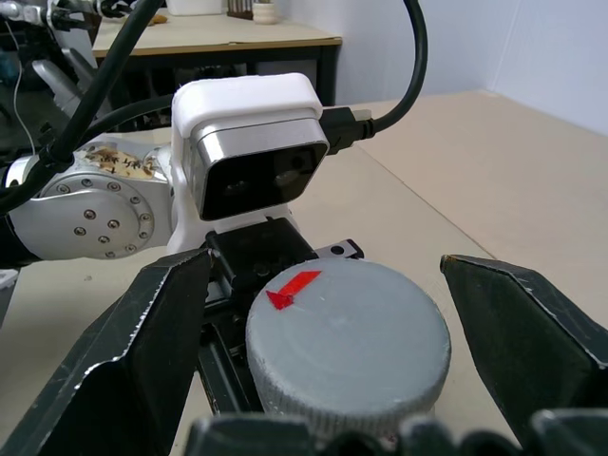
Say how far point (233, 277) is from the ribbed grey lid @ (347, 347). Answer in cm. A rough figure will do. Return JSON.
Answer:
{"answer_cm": 6}
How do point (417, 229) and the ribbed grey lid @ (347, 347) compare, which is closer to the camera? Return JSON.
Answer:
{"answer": "ribbed grey lid @ (347, 347)"}
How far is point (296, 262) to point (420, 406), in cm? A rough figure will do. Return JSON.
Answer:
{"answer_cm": 8}
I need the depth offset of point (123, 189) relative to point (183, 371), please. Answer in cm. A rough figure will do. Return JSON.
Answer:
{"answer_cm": 10}
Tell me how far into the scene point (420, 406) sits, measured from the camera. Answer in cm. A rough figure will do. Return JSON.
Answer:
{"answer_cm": 7}
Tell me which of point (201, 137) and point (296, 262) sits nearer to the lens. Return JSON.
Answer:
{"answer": "point (201, 137)"}
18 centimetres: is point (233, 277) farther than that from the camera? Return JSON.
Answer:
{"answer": false}
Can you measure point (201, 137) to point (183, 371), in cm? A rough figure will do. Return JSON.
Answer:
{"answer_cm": 6}
